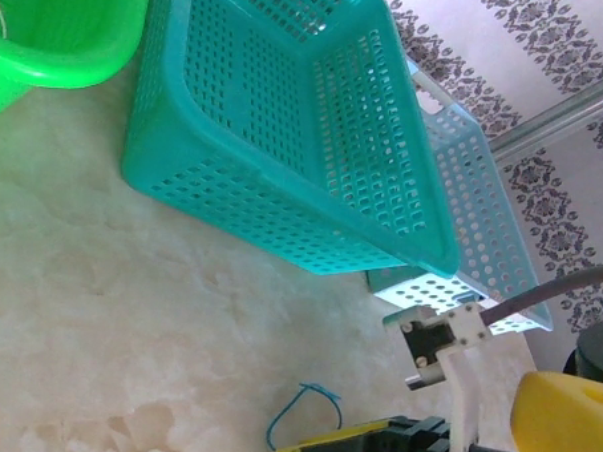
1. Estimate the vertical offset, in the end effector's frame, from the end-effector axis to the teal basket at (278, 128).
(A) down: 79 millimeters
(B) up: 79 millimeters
(A) down: 79 millimeters
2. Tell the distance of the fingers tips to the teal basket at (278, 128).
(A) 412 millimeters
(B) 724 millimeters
(A) 412 millimeters
